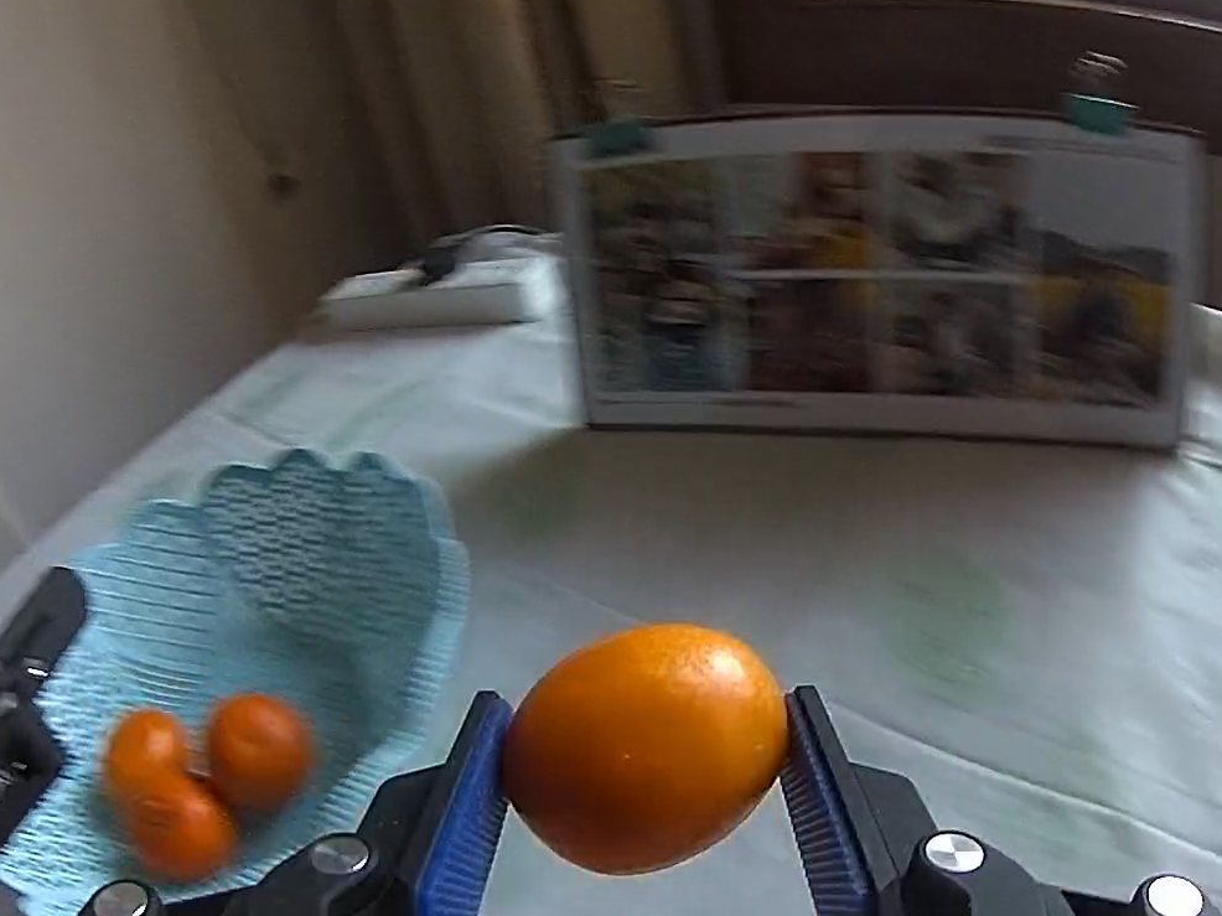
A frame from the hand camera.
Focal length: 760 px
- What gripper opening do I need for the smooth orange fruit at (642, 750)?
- 0.043m
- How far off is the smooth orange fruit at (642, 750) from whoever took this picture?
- 0.102m
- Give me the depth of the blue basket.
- 0.299m
